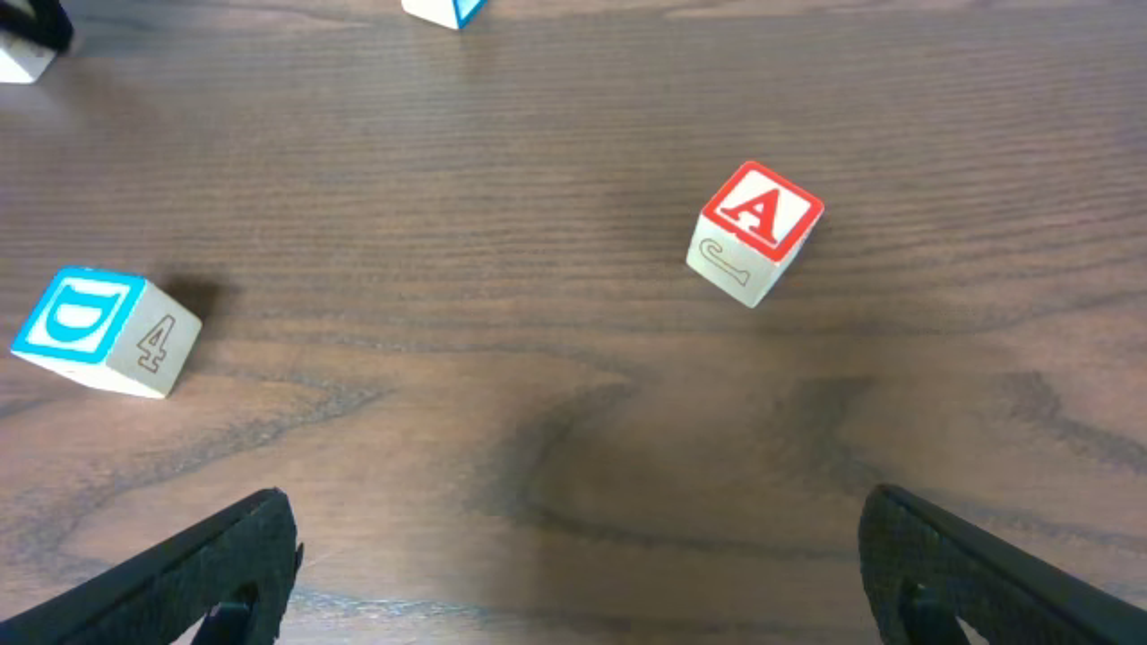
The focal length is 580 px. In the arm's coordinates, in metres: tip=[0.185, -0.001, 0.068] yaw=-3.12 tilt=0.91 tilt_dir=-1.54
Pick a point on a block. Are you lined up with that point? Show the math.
Block: at (110, 332)
Spot straight below the gripper: (574, 572)
Gap right in the picture ≈ -0.136 m
Gap up in the picture ≈ 0.061 m
Picture right, in the arm's axes = (cos(yaw), sin(yaw)) = (cos(-3.12), sin(-3.12)) = (-1.000, -0.022)
Picture up, in the arm's axes = (-sin(yaw), cos(yaw)) = (0.022, -1.000)
Move = gap right · picture right + gap up · picture up = -0.136 · (-1.000, -0.022) + 0.061 · (0.022, -1.000) = (0.137, -0.058) m
Target = tip + move = (0.185, -0.001) + (0.137, -0.058) = (0.322, -0.059) m
Length of the move = √(0.137² + (-0.058)²) = 0.149 m
Lined up (within 0.02 m)? 0.149 ≥ 0.02, so no
